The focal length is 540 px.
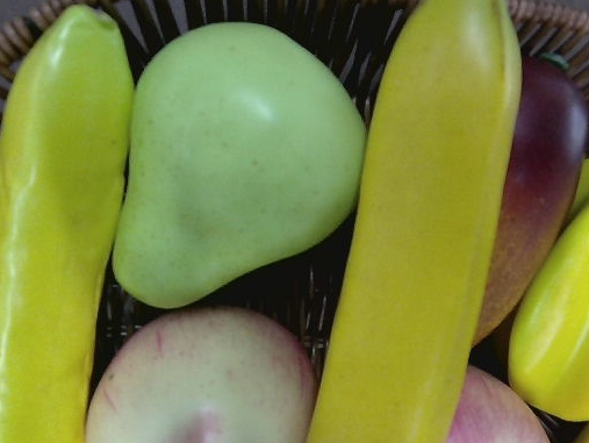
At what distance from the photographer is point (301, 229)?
14.4 cm

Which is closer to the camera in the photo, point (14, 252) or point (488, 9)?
point (488, 9)

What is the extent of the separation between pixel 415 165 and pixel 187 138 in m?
0.06

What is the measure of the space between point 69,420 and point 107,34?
11.8 cm

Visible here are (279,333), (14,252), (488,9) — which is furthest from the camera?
(279,333)

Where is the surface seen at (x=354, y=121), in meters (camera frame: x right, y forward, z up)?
(0.016, 0.143, 0.027)

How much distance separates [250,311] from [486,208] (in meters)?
0.10

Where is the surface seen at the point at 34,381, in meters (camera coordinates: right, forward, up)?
(-0.079, 0.165, -0.049)

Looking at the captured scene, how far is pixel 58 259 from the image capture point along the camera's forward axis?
158 mm

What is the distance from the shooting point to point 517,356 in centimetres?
18.9

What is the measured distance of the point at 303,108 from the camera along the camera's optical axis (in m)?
0.13

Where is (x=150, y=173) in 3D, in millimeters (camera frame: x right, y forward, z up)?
(-38, 143, 12)

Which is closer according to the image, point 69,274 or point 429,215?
point 429,215

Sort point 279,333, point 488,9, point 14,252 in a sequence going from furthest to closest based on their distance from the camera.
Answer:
point 279,333
point 14,252
point 488,9

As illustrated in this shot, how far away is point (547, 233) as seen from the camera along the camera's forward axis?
0.17m

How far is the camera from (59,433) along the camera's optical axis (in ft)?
0.56

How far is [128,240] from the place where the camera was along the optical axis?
0.512 feet

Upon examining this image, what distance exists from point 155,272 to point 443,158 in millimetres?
87

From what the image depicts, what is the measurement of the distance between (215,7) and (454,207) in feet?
0.32

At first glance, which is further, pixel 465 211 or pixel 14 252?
pixel 14 252

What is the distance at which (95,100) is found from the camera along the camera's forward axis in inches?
5.71

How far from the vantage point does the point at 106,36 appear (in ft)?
0.47
